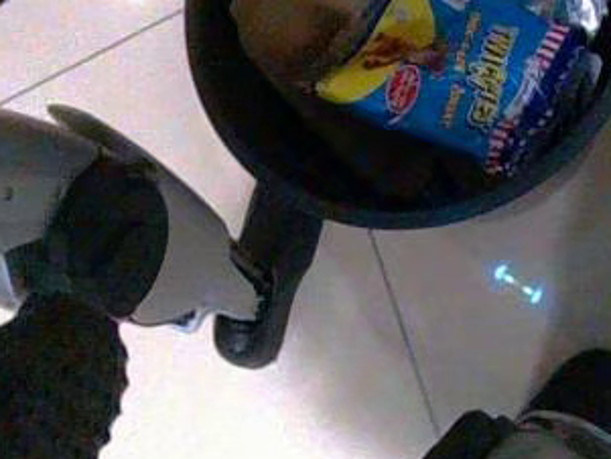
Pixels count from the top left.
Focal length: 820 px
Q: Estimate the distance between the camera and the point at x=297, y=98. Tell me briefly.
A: Looks like 55.0 centimeters.
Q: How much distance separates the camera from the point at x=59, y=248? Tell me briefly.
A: Estimated at 35.4 centimeters.
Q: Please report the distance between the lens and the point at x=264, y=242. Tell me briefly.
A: Depth: 66.3 centimeters.
